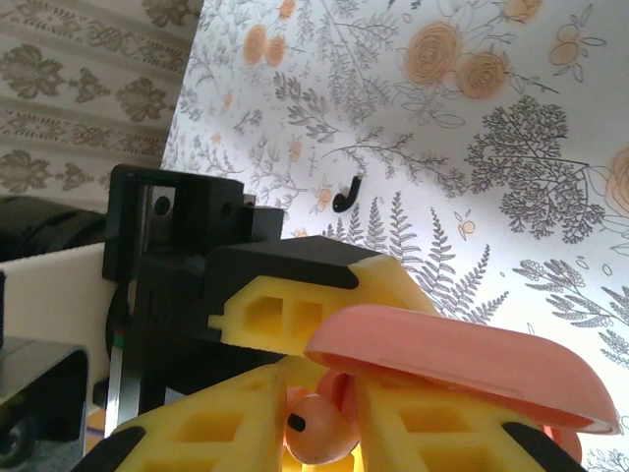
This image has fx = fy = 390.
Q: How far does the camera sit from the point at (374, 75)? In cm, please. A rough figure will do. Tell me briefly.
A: From the lens, the point at (374, 75) is about 28 centimetres away.
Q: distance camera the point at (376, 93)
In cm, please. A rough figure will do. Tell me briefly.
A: From the lens, the point at (376, 93) is about 28 centimetres away.
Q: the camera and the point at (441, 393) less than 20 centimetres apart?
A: yes
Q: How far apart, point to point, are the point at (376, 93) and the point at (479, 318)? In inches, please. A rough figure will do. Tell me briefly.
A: The point at (376, 93) and the point at (479, 318) sit about 7 inches from each other.
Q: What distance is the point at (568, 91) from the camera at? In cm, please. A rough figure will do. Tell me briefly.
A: The distance from the camera to the point at (568, 91) is 20 centimetres.
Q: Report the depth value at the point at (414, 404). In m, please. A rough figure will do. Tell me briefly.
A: The point at (414, 404) appears at a camera distance of 0.07 metres.
